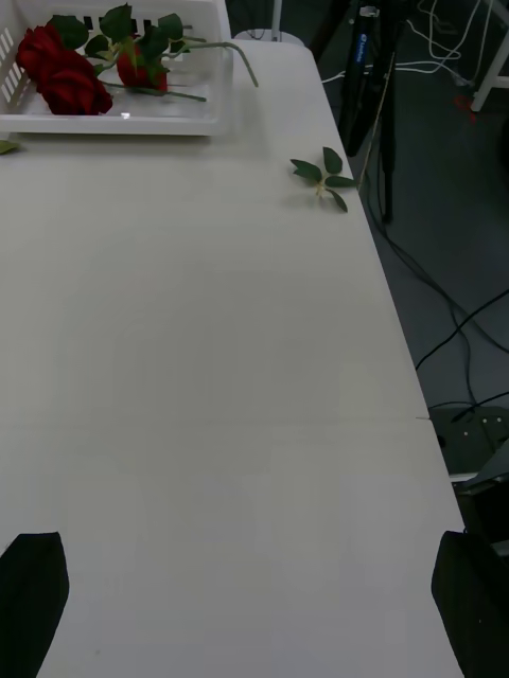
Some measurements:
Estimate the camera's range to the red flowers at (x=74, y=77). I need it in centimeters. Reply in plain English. Seen from the camera, the red flowers at (x=74, y=77) lies at a depth of 59.2 cm.
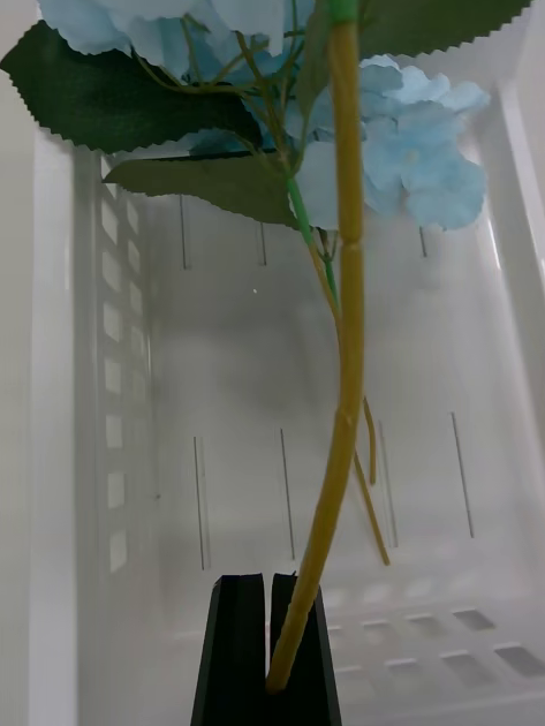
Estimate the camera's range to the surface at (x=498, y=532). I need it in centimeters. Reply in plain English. Seen from the camera, the surface at (x=498, y=532) lies at a depth of 26.8 cm.
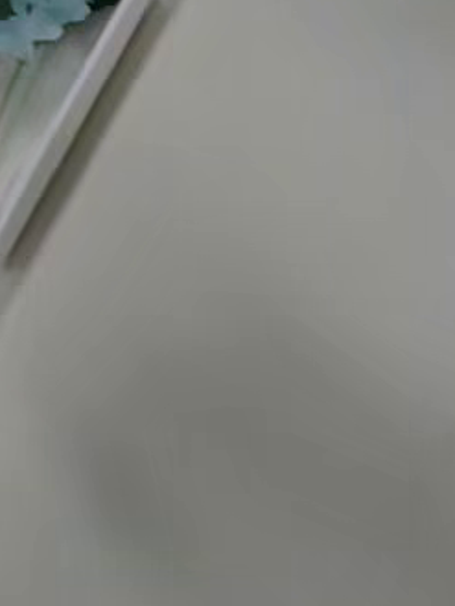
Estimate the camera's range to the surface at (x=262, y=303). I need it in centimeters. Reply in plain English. Seen from the camera, the surface at (x=262, y=303) lies at a depth of 51.0 cm.
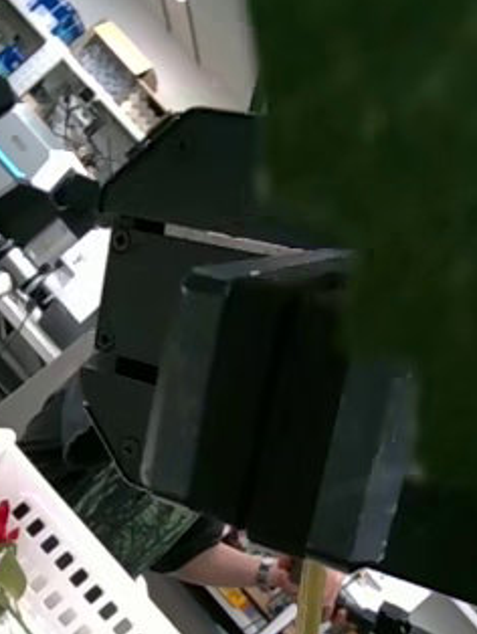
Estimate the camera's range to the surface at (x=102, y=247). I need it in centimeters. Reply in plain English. Seen from the camera, the surface at (x=102, y=247) lies at a depth of 309.7 cm.
